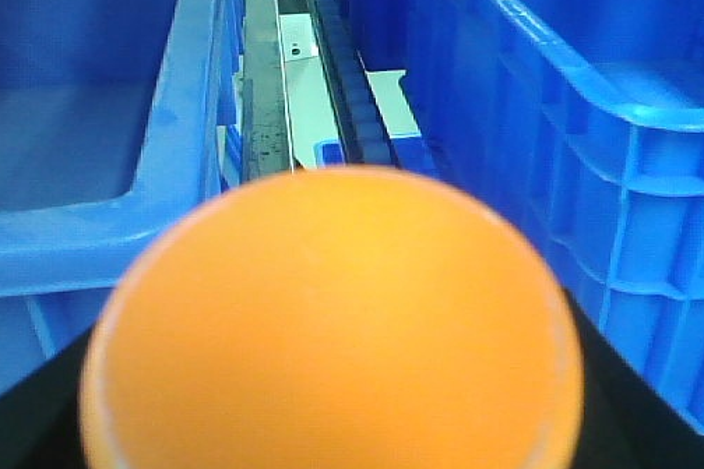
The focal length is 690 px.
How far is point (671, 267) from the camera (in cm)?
27.4
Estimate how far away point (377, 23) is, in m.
0.682
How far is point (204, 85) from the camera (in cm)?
24.7
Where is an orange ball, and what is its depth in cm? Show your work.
Position in the image: (333, 337)
Endpoints: (92, 334), (577, 334)
Apparent size = 577 - 92 = 485 px
Physical size ≈ 5.6 cm
Distance from the camera = focal length * physical size / apparent size = 690 * 5.6 / 485 = 8.0 cm
